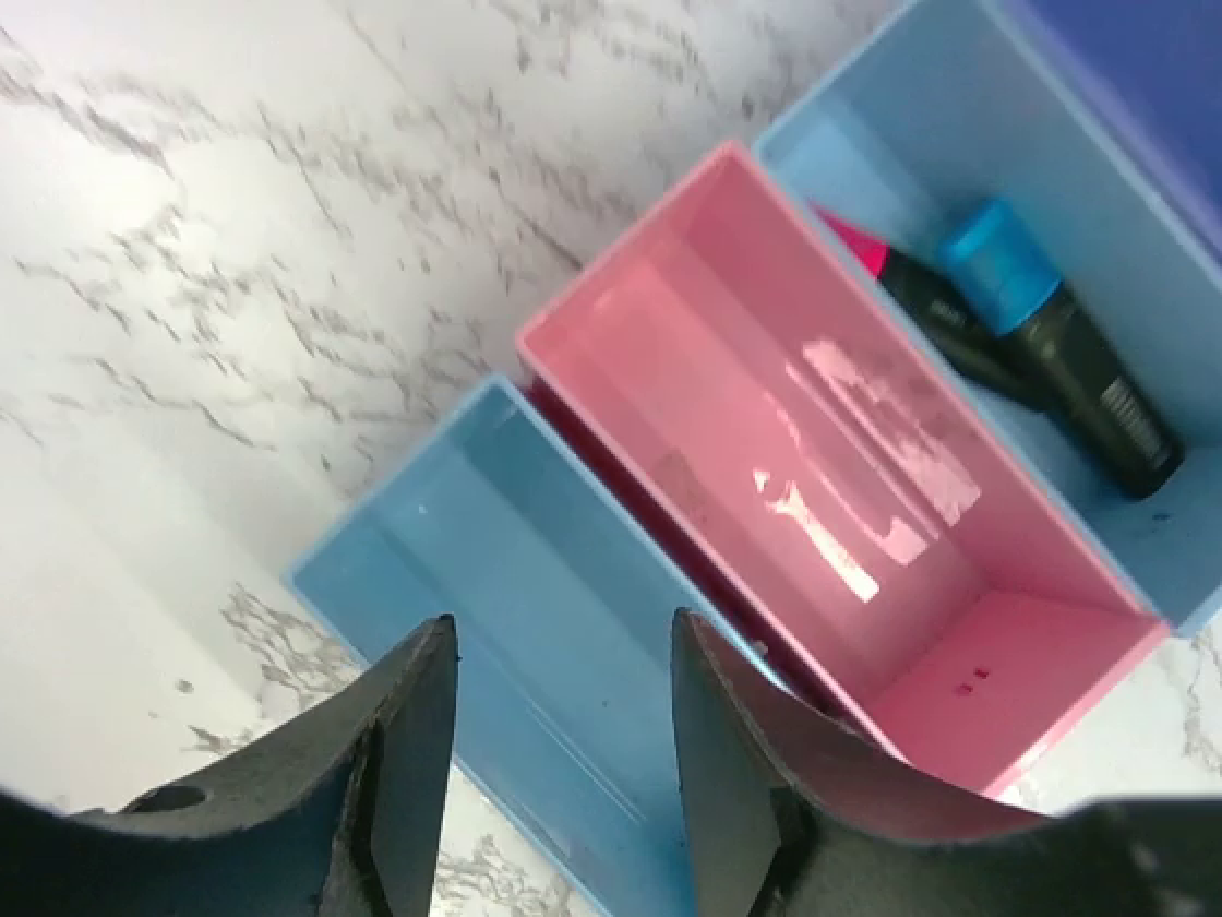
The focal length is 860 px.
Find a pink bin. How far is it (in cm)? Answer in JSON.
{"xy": [721, 365], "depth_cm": 28.1}
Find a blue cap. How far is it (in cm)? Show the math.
Location: (991, 260)
Opposite edges: (964, 223), (1033, 311)
Span in the image = √((1033 - 964)² + (311 - 223)²) = 112 px
Real span ≈ 3.4 cm
Depth = focal length × real span / span in the image = 860 × 3.4 / 112 = 26.1 cm
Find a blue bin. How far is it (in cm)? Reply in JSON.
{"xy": [948, 114], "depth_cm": 23.9}
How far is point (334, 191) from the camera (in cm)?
27.3
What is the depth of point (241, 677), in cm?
27.6
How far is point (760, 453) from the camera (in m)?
0.28
